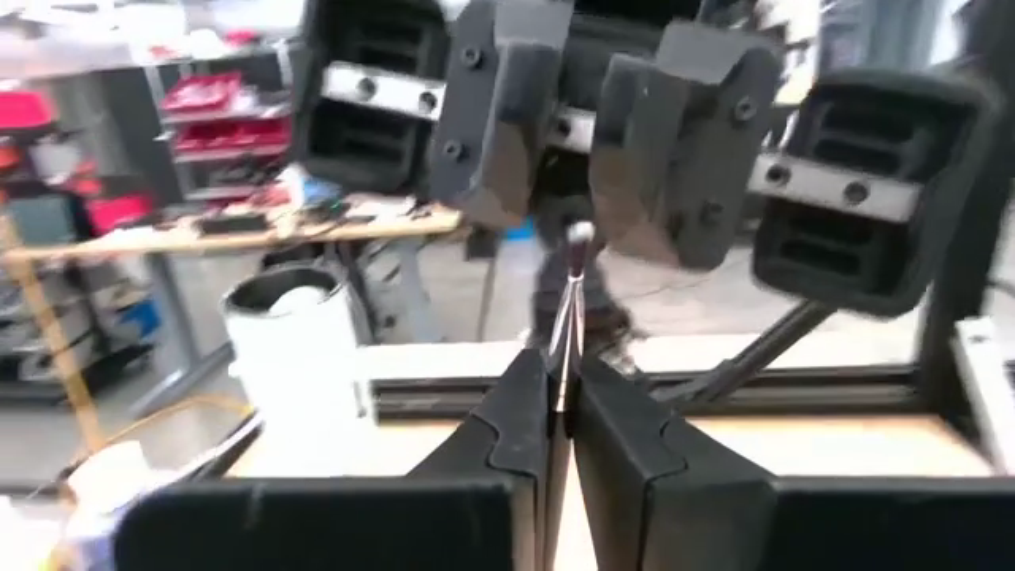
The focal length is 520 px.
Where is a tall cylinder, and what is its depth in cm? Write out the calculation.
Pixel: (291, 327)
Edges: (242, 379), (361, 362)
Size in pixels = √((361 − 242)² + (379 − 362)²) = 120 px
Actual size ≈ 10.7 cm
Depth = focal length × actual size ÷ size in pixels = 520 × 10.7 ÷ 120 = 46.4 cm
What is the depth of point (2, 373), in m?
2.414
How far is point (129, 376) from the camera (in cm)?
261.8
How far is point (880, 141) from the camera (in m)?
0.136
